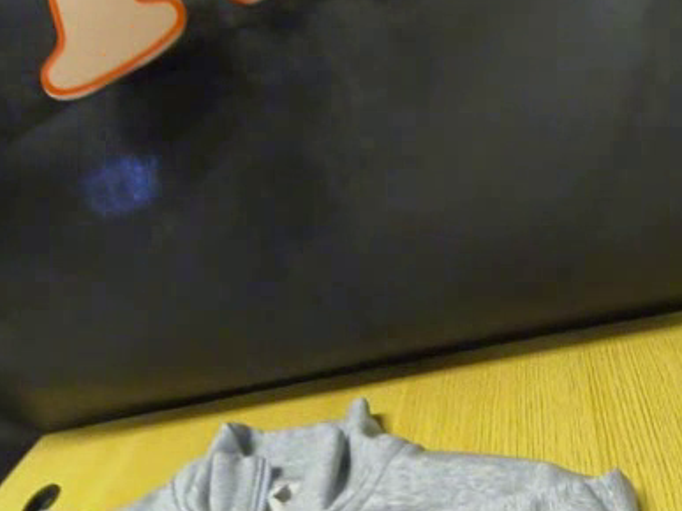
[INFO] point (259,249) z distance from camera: 17 inches
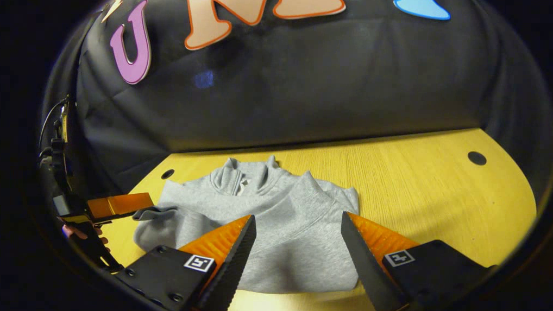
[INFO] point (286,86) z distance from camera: 13 inches
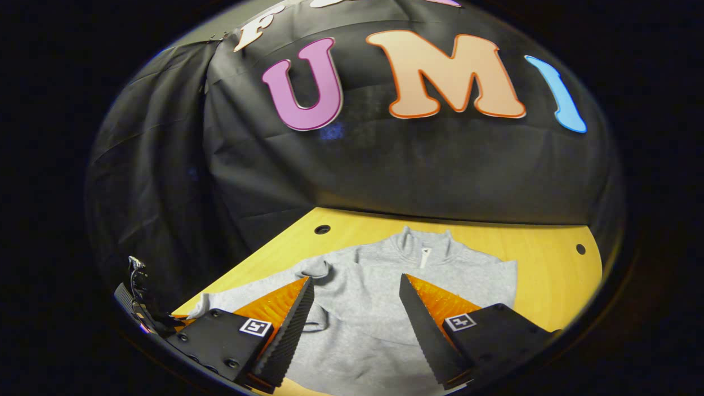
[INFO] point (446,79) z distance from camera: 12 inches
